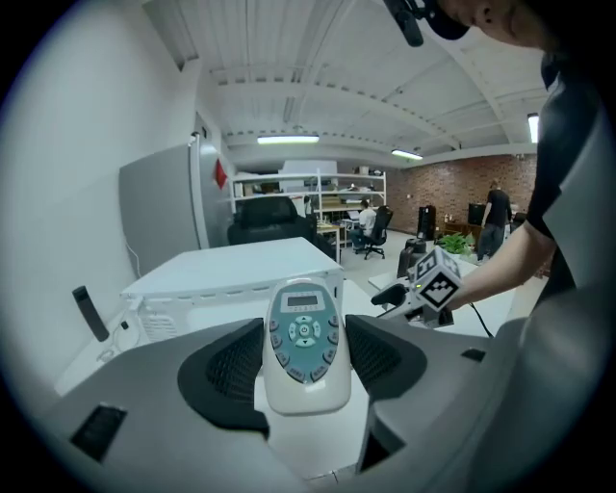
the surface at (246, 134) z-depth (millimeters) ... 2785
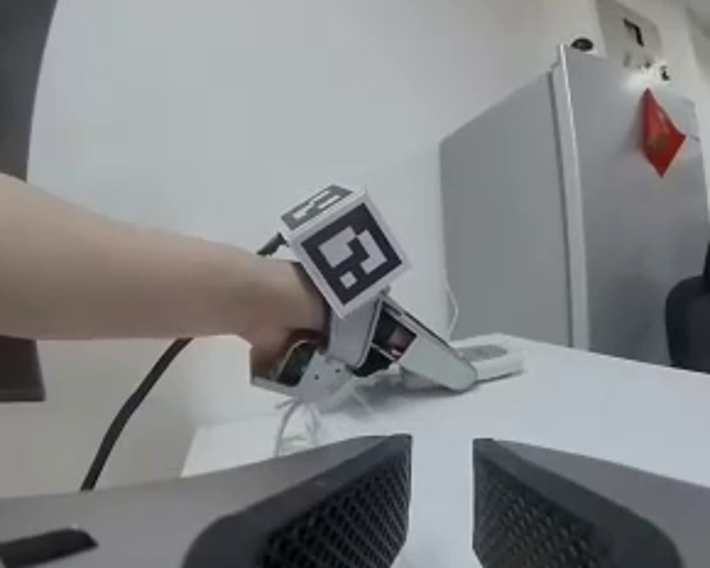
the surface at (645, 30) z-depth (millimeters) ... 1058
